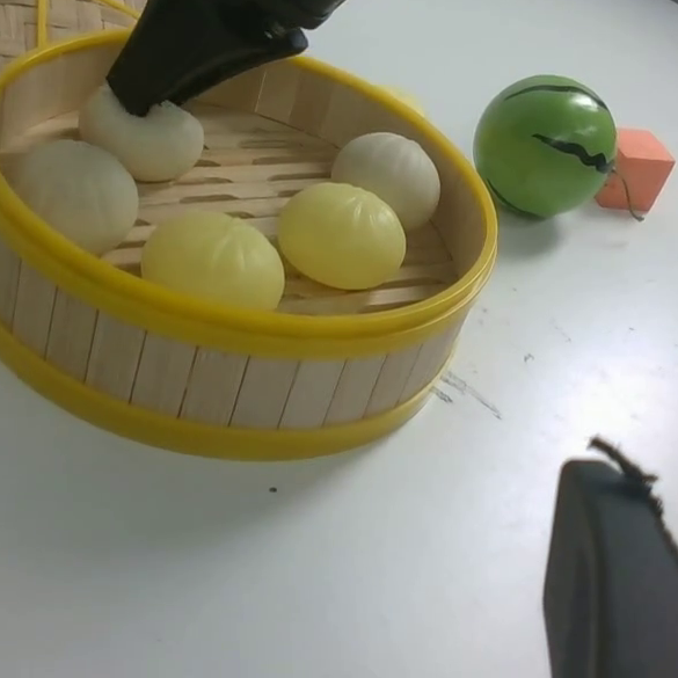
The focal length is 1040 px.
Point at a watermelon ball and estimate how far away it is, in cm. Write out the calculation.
Location: (547, 129)
Edge pixels: (508, 87), (584, 202)
Size in the image = sqrt((584 - 508)**2 + (202 - 87)**2) = 138 px
True size ~ 7.4 cm
Distance from the camera = focal length * true size / size in the image = 1040 * 7.4 / 138 = 55.8 cm
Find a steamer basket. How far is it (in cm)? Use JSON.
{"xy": [212, 380], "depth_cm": 36.3}
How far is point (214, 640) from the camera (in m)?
0.326
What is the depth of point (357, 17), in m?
0.764
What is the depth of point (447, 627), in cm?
35.2
